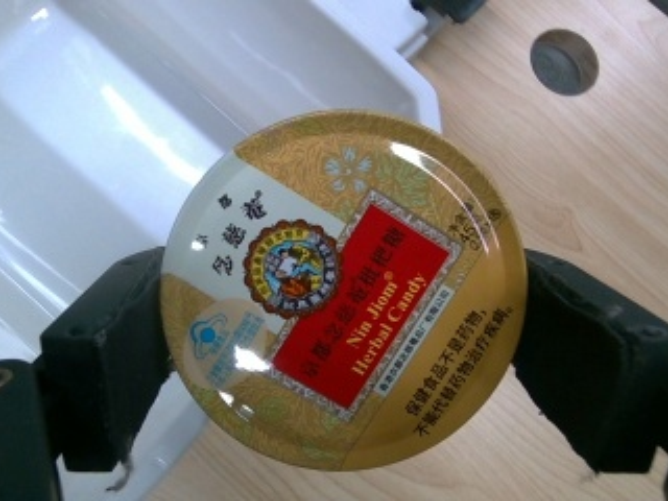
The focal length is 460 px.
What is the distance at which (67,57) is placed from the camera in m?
0.255

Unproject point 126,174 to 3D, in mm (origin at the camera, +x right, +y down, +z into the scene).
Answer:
(-118, -43, 249)

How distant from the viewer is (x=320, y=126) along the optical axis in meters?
0.070

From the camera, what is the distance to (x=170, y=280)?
0.073 meters

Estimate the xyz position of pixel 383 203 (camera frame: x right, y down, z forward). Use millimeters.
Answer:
(8, -7, 72)

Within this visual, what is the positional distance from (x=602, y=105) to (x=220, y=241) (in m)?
0.329

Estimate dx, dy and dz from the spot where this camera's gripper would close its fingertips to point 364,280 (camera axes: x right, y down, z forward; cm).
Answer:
(0.5, -0.2, -3.9)

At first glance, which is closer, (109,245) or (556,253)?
(109,245)

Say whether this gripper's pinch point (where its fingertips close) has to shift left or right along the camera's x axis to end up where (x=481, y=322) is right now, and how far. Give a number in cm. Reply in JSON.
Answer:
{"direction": "right", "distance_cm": 2.4}

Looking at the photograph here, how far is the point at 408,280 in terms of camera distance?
2.93 inches

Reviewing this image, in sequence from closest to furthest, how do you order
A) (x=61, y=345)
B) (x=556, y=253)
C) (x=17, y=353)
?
1. (x=61, y=345)
2. (x=17, y=353)
3. (x=556, y=253)

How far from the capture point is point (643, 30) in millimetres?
334

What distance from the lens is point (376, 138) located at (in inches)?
2.80

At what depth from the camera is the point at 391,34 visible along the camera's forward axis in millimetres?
264

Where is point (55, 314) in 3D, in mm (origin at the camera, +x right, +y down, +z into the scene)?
(-148, 34, 230)

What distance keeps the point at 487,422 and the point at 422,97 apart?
7.81 inches

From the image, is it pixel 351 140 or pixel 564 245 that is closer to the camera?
pixel 351 140

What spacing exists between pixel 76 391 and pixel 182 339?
0.017 meters

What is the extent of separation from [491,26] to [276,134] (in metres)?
0.297

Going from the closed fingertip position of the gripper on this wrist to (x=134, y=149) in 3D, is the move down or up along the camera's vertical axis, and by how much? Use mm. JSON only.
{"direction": "up", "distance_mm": 65}

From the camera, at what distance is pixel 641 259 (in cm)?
30.1

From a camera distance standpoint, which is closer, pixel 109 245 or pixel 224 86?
pixel 109 245

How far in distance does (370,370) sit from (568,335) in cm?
3.2

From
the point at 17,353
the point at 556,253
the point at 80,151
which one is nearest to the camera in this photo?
the point at 17,353

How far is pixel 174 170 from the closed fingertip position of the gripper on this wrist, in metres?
0.177

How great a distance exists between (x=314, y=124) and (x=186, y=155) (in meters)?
0.208

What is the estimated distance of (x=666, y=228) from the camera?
1.011 feet
